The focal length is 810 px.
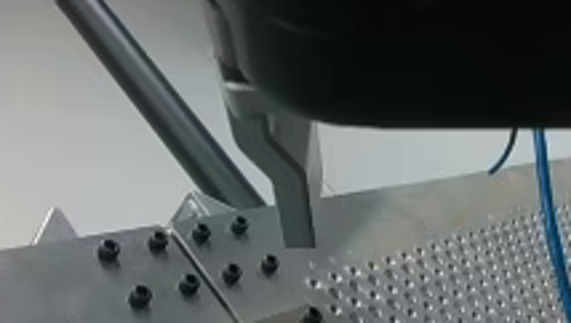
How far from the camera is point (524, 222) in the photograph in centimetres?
69.4

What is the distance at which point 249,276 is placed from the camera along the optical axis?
449 millimetres

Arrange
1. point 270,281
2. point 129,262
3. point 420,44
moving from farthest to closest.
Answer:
point 270,281 → point 129,262 → point 420,44

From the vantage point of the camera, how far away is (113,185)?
5.329 ft

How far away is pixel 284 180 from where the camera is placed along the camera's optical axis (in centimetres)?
16.1

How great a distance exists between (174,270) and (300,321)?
71mm

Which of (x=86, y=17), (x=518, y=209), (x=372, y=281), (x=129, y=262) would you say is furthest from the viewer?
(x=518, y=209)

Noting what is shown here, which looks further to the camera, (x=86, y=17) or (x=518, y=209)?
(x=518, y=209)

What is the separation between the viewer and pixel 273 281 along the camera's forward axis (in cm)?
45.7

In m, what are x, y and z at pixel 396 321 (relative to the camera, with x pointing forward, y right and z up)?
(0.490, 0.067, -0.098)

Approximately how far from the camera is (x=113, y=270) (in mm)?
402

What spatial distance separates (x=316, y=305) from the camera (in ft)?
1.509

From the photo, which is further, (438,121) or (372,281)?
(372,281)

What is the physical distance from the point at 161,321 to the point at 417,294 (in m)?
0.193

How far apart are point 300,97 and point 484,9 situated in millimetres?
23

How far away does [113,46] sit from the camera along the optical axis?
2.032 ft

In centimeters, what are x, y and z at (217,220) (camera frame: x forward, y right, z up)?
(47.1, -3.8, -3.4)

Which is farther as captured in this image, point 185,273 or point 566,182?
point 566,182

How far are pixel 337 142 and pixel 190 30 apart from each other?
54.1cm

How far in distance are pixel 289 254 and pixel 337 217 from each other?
0.068 meters

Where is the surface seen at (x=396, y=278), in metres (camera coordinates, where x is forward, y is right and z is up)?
(0.523, 0.072, -0.077)

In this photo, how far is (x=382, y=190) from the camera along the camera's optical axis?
1.969 feet

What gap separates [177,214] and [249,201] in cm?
6.0
